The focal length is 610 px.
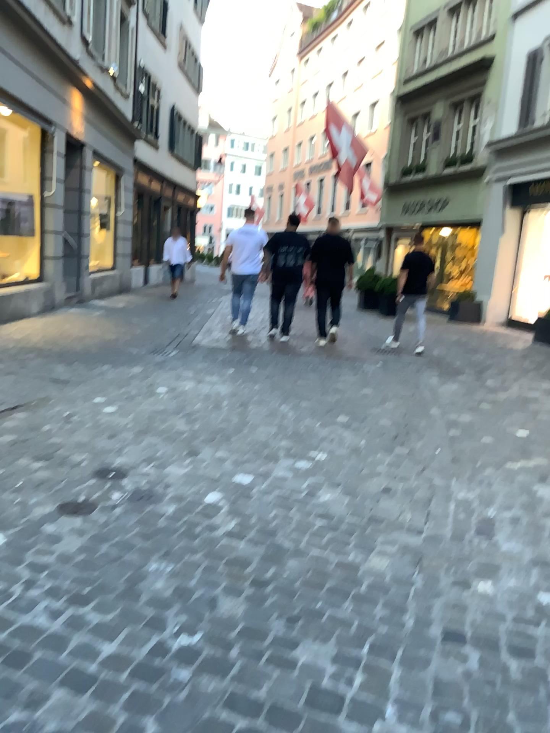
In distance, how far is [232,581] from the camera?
7.46 feet

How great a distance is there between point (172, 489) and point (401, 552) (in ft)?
3.79

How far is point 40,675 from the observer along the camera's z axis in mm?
1688

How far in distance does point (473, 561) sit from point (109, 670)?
1577mm

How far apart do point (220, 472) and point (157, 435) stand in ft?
2.38

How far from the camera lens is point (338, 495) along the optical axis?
322 cm

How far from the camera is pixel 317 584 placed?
2.32 meters

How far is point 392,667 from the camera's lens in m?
1.87

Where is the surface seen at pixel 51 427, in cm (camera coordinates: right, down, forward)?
(-142, 44, 392)

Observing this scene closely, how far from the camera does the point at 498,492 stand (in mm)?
3424

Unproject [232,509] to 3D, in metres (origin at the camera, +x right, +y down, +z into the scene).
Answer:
(-0.20, 0.72, 2.90)

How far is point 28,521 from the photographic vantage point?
8.46 feet

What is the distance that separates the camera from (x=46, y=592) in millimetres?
2080

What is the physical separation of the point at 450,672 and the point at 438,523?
1125mm

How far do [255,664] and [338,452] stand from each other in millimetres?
2204

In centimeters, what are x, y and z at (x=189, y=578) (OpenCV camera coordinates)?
(-31, 81, 226)

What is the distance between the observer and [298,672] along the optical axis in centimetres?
179
